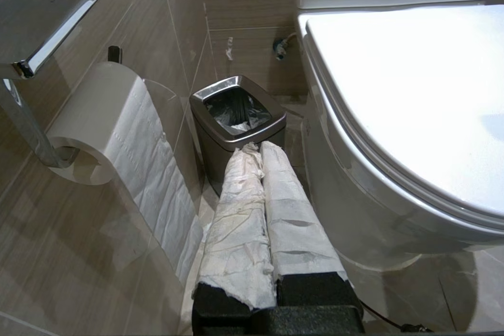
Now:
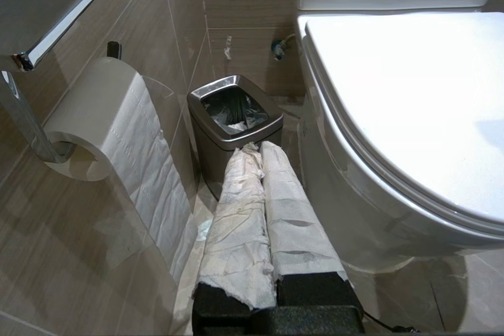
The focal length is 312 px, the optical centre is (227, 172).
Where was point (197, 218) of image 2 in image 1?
[202, 219]
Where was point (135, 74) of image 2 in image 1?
[136, 78]
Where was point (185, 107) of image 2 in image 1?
[188, 109]
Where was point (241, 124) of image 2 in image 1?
[244, 124]
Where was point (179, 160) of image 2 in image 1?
[183, 162]
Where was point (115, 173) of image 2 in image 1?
[118, 176]
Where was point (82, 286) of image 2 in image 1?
[89, 289]
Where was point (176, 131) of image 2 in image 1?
[179, 133]
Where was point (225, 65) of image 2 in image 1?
[227, 66]
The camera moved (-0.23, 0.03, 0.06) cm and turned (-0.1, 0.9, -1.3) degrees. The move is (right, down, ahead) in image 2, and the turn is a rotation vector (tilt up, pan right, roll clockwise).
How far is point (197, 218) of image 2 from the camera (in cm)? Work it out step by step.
In image 1: (202, 219)
Lens distortion: small
Without the rotation = (202, 219) rotated by (0.1, -0.9, 1.3) degrees = (196, 218)
Parallax in x = 196 − 197 = -1 px, too small to triangulate
Estimated depth ≈ 87.9 cm
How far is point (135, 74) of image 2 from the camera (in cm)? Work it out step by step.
In image 1: (136, 78)
Lens distortion: small
Without the rotation = (136, 78) rotated by (0.1, -0.9, 1.3) degrees = (133, 75)
Parallax in x = 133 − 135 = -2 px, too small to triangulate
Estimated depth ≈ 29.7 cm
